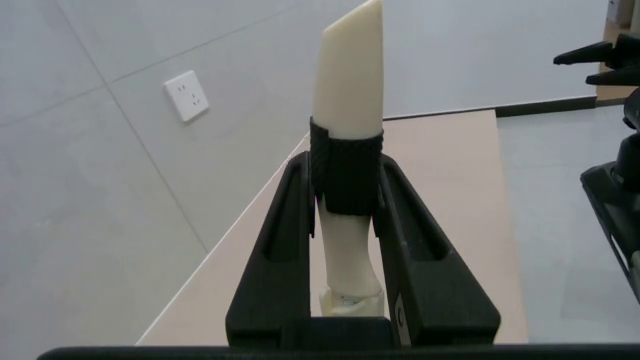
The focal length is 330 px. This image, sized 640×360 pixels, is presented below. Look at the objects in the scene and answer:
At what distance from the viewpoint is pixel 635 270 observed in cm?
44.4

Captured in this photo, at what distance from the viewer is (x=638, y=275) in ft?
1.44
